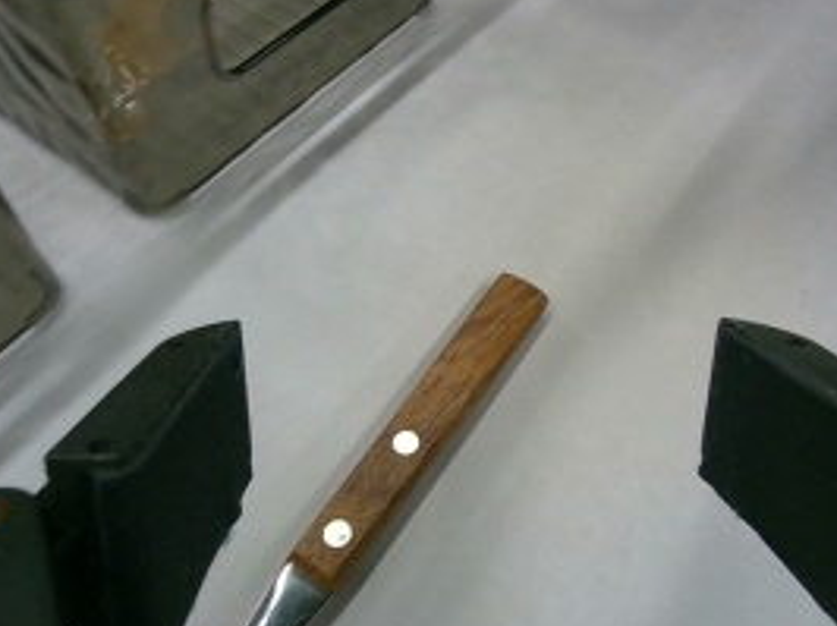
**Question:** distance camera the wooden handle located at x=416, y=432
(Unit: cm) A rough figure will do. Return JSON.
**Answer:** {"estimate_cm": 17}

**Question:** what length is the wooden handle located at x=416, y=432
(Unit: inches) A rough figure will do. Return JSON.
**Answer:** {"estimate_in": 4}

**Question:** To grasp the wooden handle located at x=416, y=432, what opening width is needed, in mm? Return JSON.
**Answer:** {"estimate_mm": 13}

